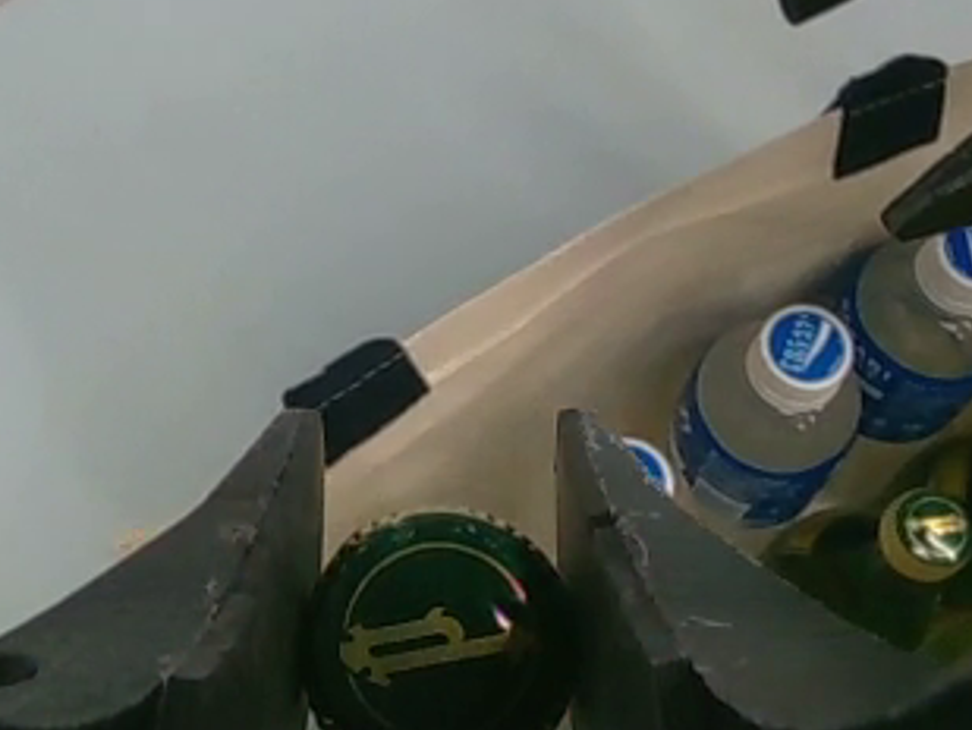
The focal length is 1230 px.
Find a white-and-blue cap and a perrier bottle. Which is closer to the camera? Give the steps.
White-and-blue cap: pixel (800, 357), depth ≈ 39.5 cm
Perrier bottle: pixel (441, 652), depth ≈ 11.8 cm
Compare the depths: 11.8 < 39.5
Closer to the camera: perrier bottle
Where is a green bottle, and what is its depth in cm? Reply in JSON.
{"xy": [882, 567], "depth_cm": 41.7}
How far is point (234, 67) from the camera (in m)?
0.691
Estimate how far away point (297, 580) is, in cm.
11.2
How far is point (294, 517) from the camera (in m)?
0.114
